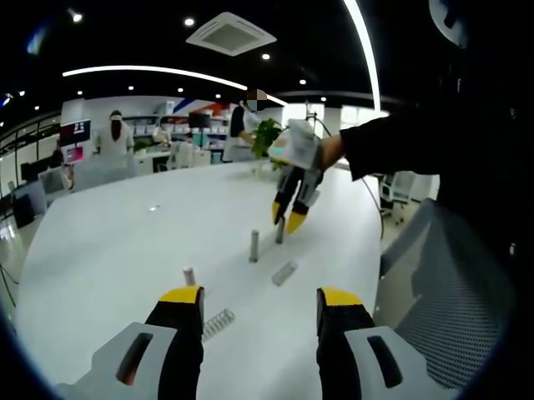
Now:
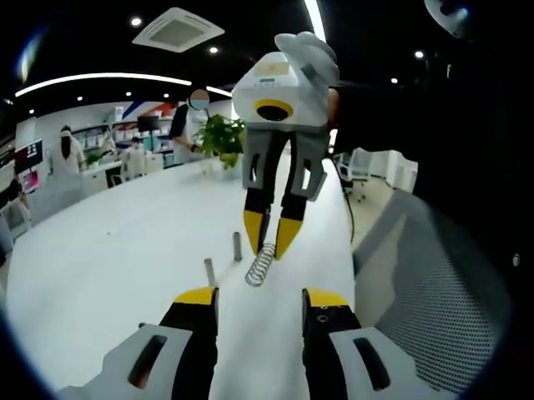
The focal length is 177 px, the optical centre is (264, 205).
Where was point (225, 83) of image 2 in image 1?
[278, 91]
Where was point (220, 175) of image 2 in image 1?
[269, 175]
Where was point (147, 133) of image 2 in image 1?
[197, 130]
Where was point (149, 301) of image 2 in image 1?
[190, 263]
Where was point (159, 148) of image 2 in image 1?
[208, 146]
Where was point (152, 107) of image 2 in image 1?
[203, 105]
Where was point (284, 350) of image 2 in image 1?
[306, 322]
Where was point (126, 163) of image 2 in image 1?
[174, 155]
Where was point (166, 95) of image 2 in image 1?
[218, 96]
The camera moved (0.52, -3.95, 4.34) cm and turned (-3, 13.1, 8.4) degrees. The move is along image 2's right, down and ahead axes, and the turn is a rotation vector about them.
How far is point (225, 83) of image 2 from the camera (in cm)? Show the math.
Match in image 1: (278, 91)
Lens distortion: too large to triangulate
Estimated depth ≈ 423.0 cm
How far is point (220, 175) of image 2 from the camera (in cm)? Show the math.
Match in image 1: (269, 175)
Lens distortion: small
Without the rotation = (269, 175) rotated by (3, -13.1, -8.4) degrees = (223, 167)
Disparity in y = 167 - 175 = -8 px, too small to triangulate
Estimated depth ≈ 95.2 cm
